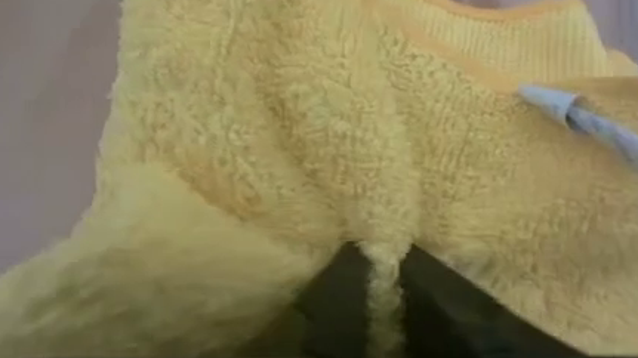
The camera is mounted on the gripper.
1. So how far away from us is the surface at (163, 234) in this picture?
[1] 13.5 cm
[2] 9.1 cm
2
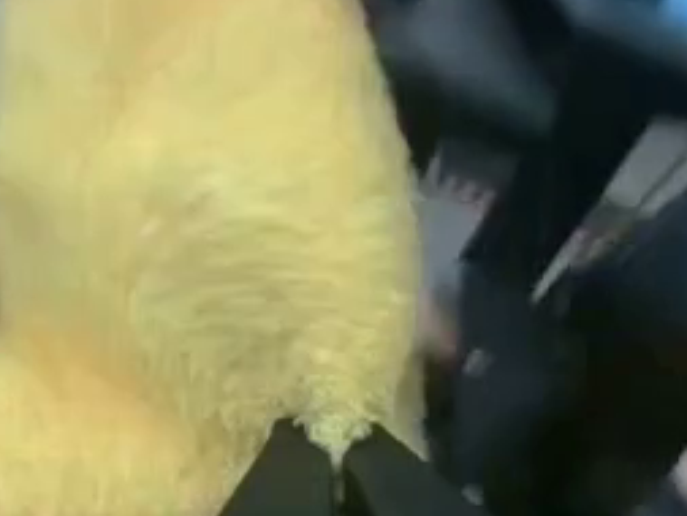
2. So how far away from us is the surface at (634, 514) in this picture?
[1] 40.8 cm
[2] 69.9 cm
1
